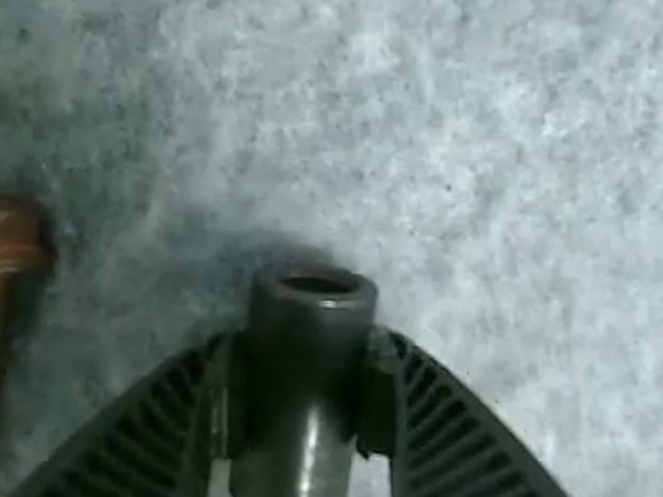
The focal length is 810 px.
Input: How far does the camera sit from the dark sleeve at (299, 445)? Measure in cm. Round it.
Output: Around 12 cm
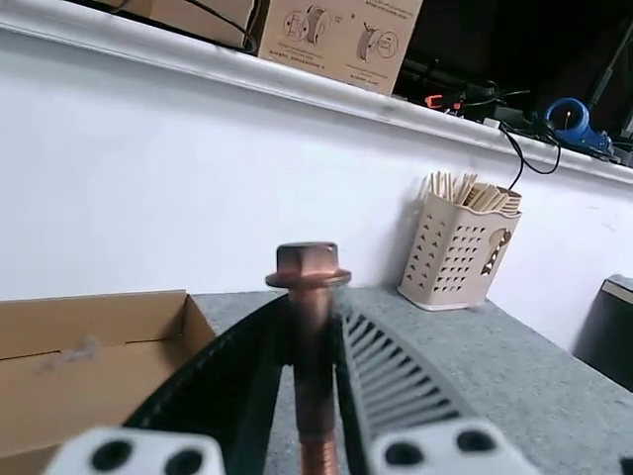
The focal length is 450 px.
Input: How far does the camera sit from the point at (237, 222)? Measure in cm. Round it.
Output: Around 51 cm
